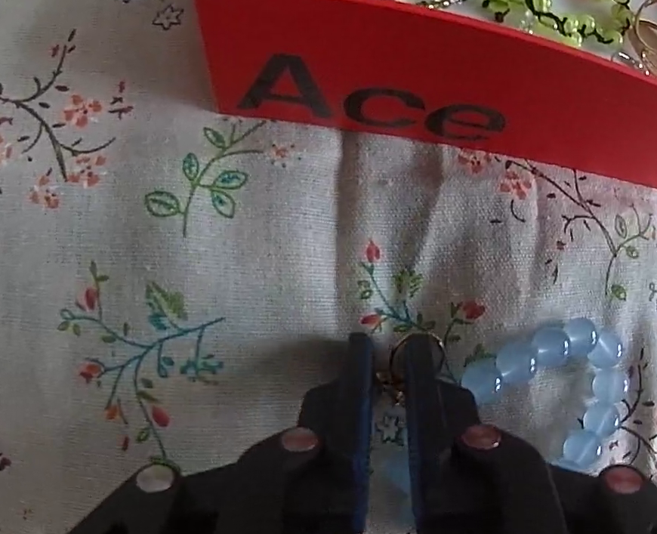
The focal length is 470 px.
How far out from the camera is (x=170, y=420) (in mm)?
112

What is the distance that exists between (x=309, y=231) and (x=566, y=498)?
9.0 centimetres

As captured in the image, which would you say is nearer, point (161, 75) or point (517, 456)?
point (517, 456)

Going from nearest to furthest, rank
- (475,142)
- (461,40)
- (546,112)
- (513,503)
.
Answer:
(513,503)
(461,40)
(546,112)
(475,142)

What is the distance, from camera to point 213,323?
0.386ft

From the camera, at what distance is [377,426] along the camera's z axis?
12.1 cm

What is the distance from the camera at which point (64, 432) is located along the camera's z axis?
0.347 feet

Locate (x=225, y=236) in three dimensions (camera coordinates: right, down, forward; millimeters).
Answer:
(-27, -8, 122)

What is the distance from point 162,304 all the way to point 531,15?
0.399 ft

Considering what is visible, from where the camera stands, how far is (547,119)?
0.354ft

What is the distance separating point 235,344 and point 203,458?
0.105 feet

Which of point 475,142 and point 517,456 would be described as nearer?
point 517,456

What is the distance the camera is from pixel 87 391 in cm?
10.9

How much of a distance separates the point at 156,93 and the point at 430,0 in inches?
3.19

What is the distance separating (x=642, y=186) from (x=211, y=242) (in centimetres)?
14.7

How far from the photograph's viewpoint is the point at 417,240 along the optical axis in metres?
0.128

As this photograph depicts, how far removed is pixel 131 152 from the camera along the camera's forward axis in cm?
11.9

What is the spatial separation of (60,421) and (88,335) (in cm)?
2.6

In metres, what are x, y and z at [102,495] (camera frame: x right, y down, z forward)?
(-0.062, 0.061, 0.104)

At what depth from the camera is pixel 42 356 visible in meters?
0.108

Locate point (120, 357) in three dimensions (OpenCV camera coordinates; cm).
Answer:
(-5.5, 2.4, 11.2)

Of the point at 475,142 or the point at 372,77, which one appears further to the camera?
the point at 475,142

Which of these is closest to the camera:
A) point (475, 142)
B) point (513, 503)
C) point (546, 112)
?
point (513, 503)
